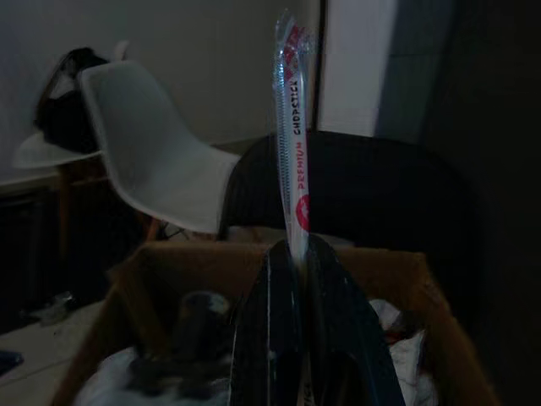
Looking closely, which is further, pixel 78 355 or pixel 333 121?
pixel 333 121

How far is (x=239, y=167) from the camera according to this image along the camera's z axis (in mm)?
614

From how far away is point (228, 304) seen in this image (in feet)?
1.888

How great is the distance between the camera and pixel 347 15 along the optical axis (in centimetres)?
55.0

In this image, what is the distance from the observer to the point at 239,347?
69mm

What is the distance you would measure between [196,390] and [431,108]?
542mm

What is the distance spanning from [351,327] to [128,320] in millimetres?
473

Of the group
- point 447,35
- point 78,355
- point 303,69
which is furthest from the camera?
point 447,35

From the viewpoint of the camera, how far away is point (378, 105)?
1.791 ft

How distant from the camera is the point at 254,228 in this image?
24.10 inches

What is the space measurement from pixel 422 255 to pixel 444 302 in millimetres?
91

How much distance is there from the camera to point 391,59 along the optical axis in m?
0.517

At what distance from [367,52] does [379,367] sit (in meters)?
0.554

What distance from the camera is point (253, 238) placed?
62.3 centimetres

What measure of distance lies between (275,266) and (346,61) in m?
0.564

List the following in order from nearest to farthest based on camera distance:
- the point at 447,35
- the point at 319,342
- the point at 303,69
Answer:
the point at 319,342 < the point at 303,69 < the point at 447,35

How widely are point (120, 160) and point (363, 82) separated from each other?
0.698m

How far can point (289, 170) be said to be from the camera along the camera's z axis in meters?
0.097

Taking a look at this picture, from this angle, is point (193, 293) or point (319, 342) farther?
point (193, 293)

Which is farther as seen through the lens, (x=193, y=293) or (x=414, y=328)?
(x=193, y=293)

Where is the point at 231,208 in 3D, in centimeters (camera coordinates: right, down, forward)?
(-6.9, 2.0, 61.0)

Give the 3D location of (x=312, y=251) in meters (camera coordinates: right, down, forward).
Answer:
(0.011, 0.014, 0.089)

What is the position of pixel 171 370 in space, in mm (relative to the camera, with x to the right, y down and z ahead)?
(-105, 185, 364)
